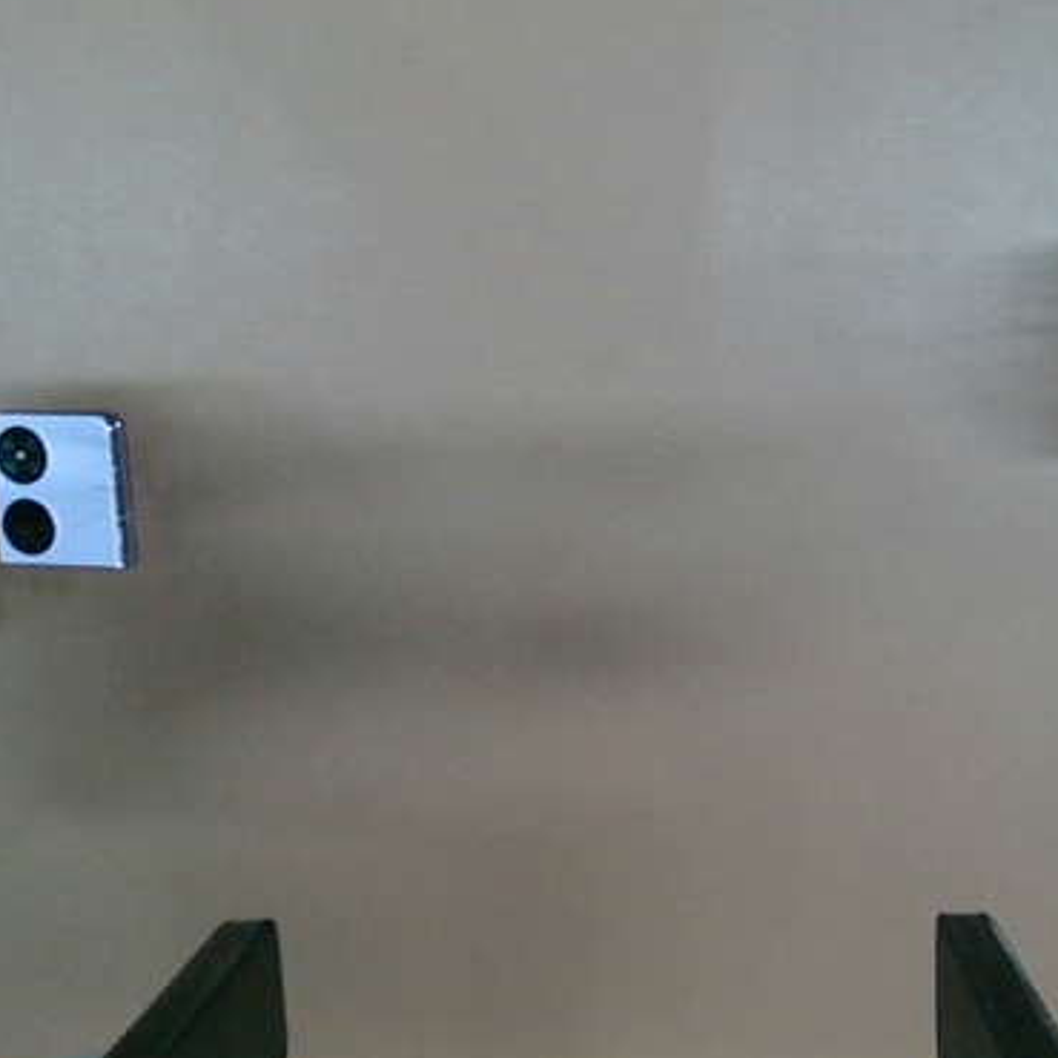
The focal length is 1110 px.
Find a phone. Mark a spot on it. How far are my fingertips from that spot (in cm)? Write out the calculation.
Where the fingertips would meet: at (610, 935), depth ≈ 16.4 cm
Phone: at (55, 463), depth ≈ 60.3 cm
Forward = object depth − fingertip depth = 60.3 − 16.4 = 43.9 cm
Right of the fingertips ≈ -33.3 cm
Down from the fingertips ≈ -9.7 cm
Distance = √(forward² + right² + down²) = √(43.9² + (-33.3)² + (-9.7)²) = 55.9 cm
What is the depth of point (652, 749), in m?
0.60
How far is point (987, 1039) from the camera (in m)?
0.12
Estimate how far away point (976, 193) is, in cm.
52.7
